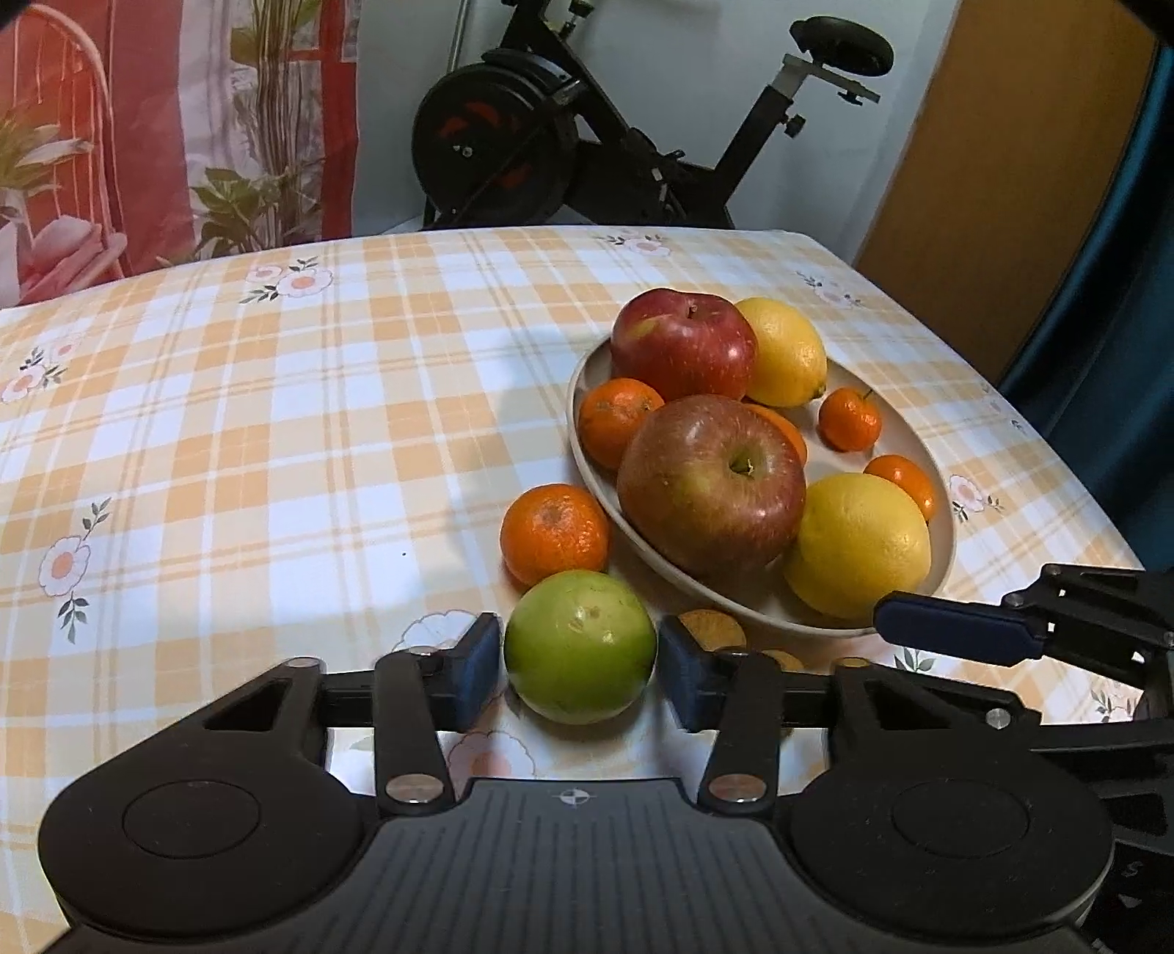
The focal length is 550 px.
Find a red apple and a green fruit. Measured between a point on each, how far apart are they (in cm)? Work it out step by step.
Red apple: at (682, 343), depth ≈ 21.8 cm
Green fruit: at (580, 637), depth ≈ 13.3 cm
Offset in the image plane ≈ 10.8 cm
Depth offset = 21.8 − 13.3 = 8.5 cm
Distance = √(offset in the image plane² + depth offset²) = √(10.8² + 8.5²) = 13.7 cm
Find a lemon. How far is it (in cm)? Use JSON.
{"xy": [862, 544], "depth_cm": 16.9}
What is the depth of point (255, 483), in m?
0.201
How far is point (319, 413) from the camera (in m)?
0.232
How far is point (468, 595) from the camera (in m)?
0.189
